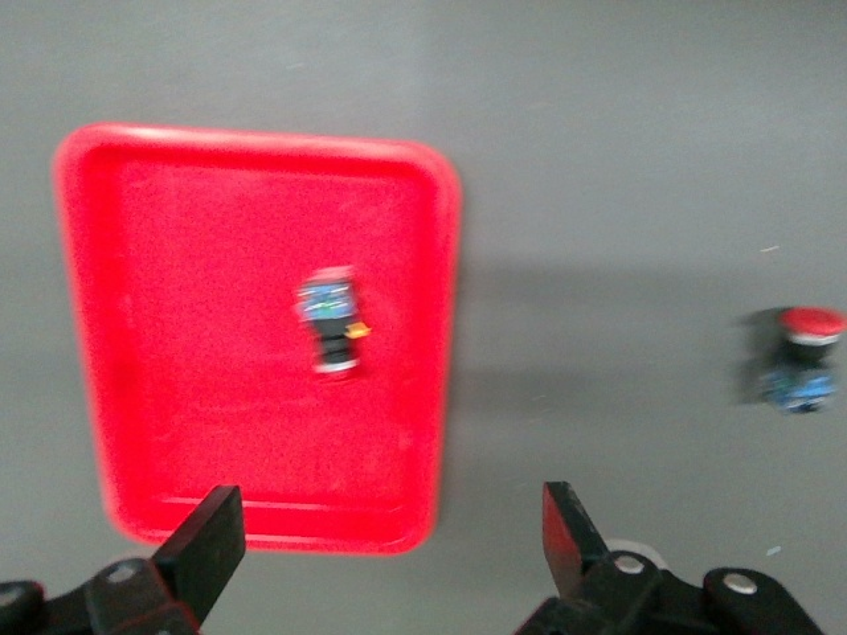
[request] Of two statements, 'the red tray at <199, 230> is left of the centre' and 'the red tray at <199, 230> is right of the centre', which is false, the second or the first?
[reply] The second
[request] Suppose someone nudged the red button at <810, 320> farther from the gripper. In the camera's view, would it shift right or left?
[reply] Right
[request] Would an arrow drawn from the gripper pointing toward the red button at <810, 320> aim to the right or left?
[reply] Right
[request] Is the strip of image to the left of the red tray at <199, 230> narrower than the strip to its right?
[reply] Yes
